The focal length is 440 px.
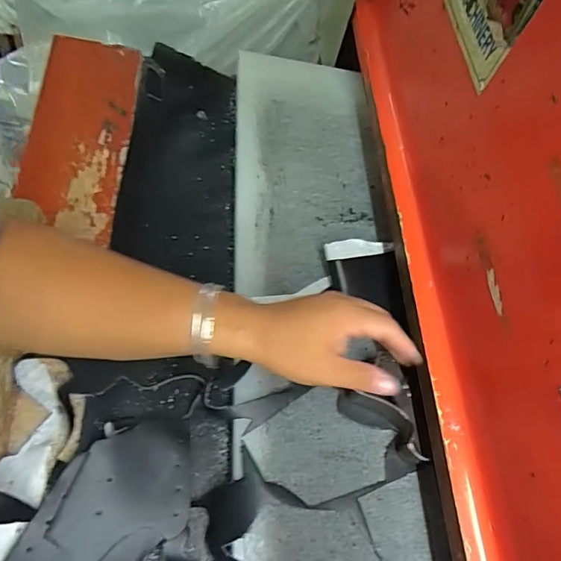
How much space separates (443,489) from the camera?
0.371 metres

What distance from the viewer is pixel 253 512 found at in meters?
0.383

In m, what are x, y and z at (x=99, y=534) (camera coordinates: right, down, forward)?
(-0.150, 0.215, 0.374)

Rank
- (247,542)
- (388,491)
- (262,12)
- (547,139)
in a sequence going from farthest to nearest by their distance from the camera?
(262,12) > (388,491) > (247,542) > (547,139)

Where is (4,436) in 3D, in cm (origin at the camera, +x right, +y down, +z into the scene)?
(-23.3, 13.4, 39.2)

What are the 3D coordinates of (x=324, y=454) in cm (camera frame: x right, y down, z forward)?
(4.5, 17.3, 42.2)

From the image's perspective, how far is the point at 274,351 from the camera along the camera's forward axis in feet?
1.069

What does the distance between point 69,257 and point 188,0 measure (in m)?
0.504

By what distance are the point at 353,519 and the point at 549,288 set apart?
10.59 inches

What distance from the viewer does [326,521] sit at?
1.285ft

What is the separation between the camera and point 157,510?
0.395 m

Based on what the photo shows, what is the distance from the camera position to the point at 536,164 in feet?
1.059

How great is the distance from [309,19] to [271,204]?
1.139 feet

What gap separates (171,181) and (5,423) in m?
0.324

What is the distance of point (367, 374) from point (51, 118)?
1.609ft

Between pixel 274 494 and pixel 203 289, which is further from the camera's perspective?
pixel 274 494

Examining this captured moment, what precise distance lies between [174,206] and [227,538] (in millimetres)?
374

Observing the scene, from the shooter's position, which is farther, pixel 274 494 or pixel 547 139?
pixel 274 494

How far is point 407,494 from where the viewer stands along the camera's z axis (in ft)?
1.363

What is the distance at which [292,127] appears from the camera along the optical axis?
2.059 ft

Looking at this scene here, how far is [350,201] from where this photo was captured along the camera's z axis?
0.580 metres

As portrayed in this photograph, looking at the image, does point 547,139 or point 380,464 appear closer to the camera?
point 547,139

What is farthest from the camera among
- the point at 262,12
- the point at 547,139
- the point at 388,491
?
the point at 262,12
